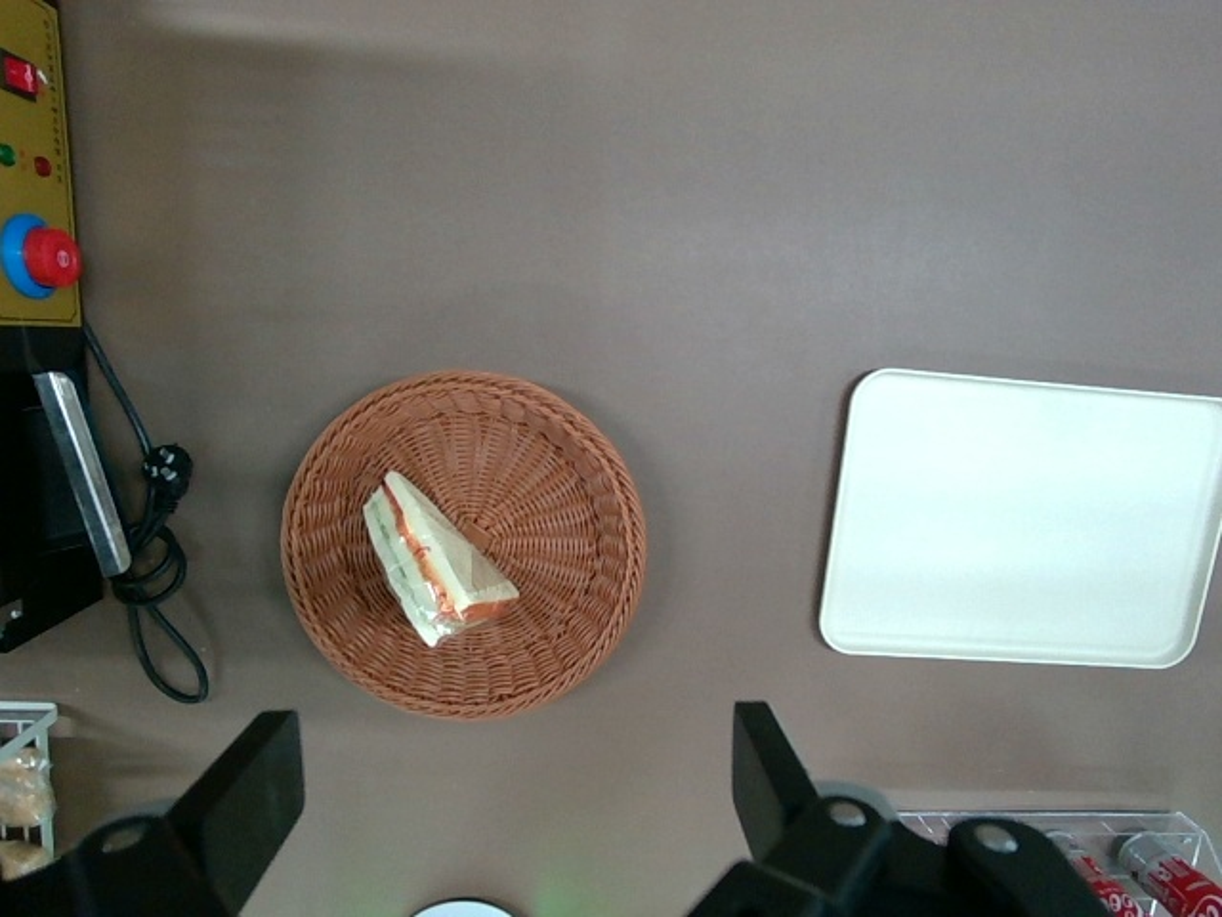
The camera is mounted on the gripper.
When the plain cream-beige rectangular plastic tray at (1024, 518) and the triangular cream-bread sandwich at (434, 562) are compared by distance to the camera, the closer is the triangular cream-bread sandwich.
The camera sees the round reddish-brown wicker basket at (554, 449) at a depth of 632mm.
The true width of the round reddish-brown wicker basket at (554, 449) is 291mm.
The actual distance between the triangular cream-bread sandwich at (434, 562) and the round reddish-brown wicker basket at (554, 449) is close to 143mm.
